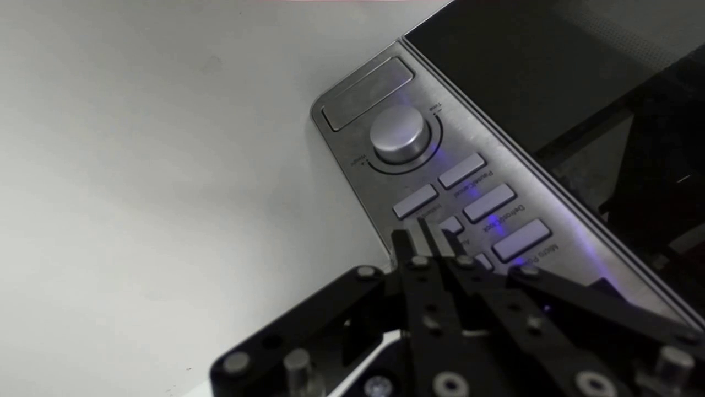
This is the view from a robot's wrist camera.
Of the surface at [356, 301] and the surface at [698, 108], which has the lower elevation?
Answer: the surface at [698, 108]
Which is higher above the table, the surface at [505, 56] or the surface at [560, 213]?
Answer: the surface at [560, 213]
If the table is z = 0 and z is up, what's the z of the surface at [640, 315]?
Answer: 21.2 centimetres
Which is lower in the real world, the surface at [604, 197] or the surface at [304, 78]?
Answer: the surface at [304, 78]
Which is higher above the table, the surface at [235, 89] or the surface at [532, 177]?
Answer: the surface at [532, 177]
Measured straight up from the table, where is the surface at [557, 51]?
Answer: 8.9 centimetres
